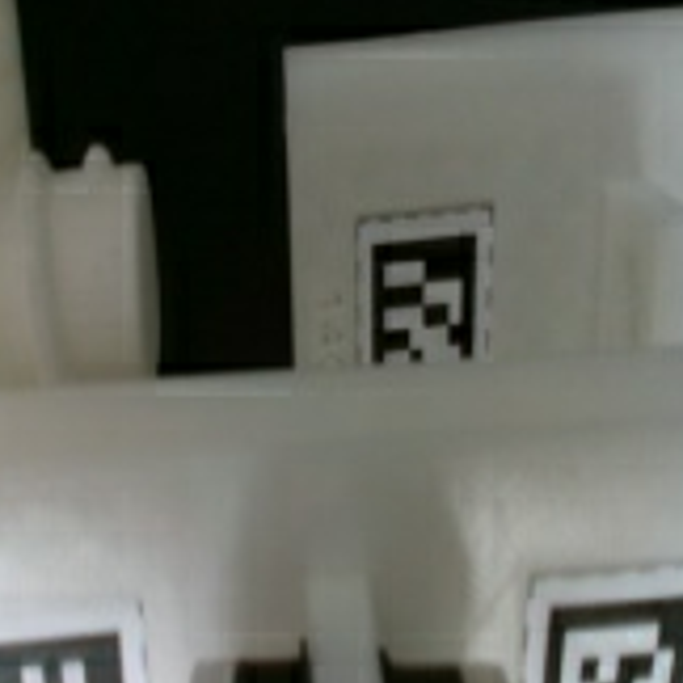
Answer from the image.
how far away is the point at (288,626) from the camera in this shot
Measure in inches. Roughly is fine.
Roughly 3 inches.
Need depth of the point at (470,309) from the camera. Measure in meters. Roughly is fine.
Around 0.13 meters.
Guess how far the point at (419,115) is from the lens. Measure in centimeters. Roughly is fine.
About 12 centimeters from the camera.
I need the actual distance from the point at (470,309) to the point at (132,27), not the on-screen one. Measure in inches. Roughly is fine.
The distance is about 3 inches.
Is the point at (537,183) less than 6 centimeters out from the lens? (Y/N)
N
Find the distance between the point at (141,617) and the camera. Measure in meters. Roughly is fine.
Maybe 0.07 meters.
